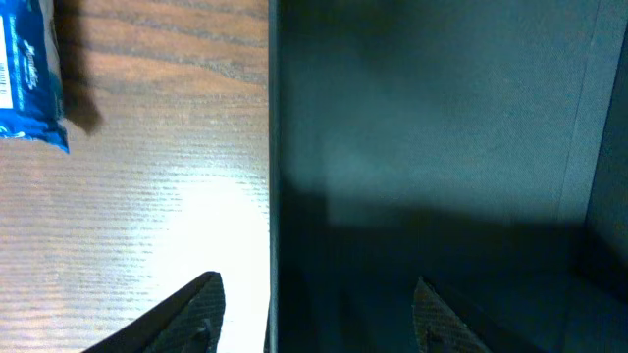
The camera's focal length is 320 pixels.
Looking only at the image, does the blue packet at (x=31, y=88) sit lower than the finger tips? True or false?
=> false
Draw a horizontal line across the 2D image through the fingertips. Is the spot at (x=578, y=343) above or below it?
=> below
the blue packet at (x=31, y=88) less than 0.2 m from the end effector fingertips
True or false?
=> true
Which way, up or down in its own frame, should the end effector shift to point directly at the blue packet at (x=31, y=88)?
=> up
